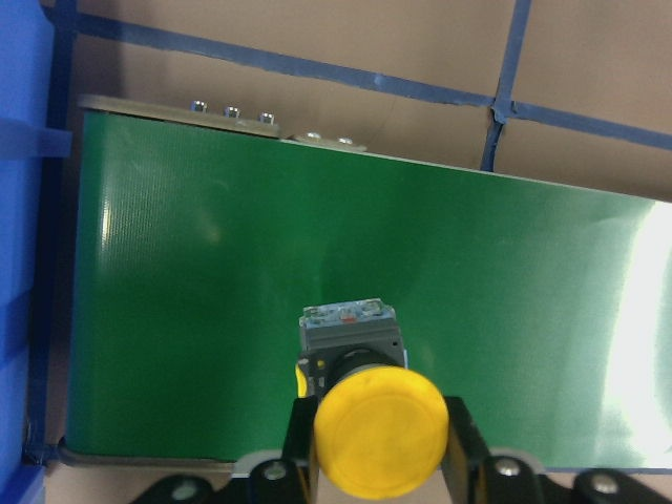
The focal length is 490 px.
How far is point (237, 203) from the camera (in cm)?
20.9
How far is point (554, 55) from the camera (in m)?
0.299
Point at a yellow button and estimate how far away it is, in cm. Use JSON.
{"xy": [381, 422], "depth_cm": 13.1}
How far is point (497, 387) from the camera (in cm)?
24.7
